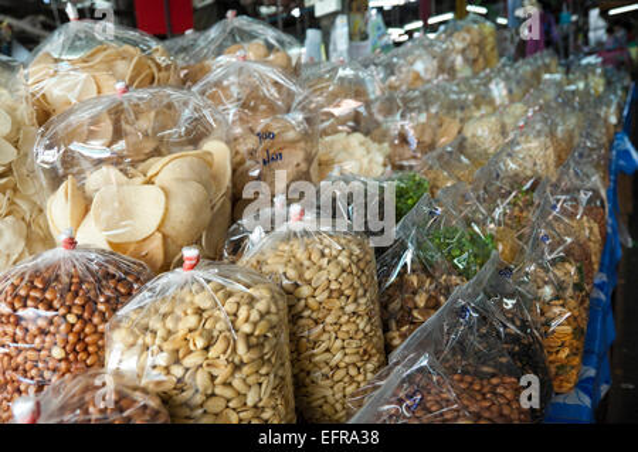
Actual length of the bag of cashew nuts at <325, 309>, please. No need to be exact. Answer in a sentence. Measured end to end, the bag of cashew nuts at <325, 309> is approximately 25 cm.
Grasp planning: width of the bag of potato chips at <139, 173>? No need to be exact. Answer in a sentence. The bag of potato chips at <139, 173> is roughly 25 cm across.
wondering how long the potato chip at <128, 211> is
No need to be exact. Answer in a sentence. At full length, the potato chip at <128, 211> measures close to 13 cm.
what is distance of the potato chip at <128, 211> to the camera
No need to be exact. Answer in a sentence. The estimated depth of the potato chip at <128, 211> from the camera is 101 cm.
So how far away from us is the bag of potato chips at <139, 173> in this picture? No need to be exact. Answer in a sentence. Seen from the camera, the bag of potato chips at <139, 173> lies at a depth of 107 cm.
